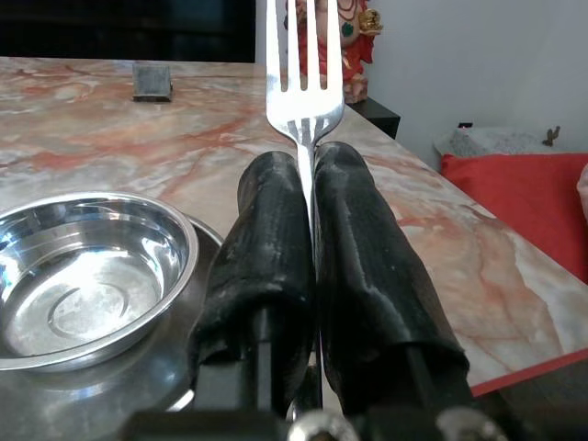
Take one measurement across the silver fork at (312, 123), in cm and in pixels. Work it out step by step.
Real size ≈ 2.0 cm
Opposite edges: (270, 123), (337, 123)
Size in pixels = 337 - 270 = 67 px
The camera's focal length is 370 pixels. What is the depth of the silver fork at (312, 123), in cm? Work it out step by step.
Depth = focal length × real size / size in pixels = 370 × 2.0 / 67 = 11.0 cm
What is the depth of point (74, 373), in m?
0.178
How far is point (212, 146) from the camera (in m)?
0.469
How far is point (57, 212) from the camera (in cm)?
25.2
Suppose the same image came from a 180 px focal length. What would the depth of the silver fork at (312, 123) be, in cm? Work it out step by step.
Depth = focal length × real size / size in pixels = 180 × 2.0 / 67 = 5.4 cm
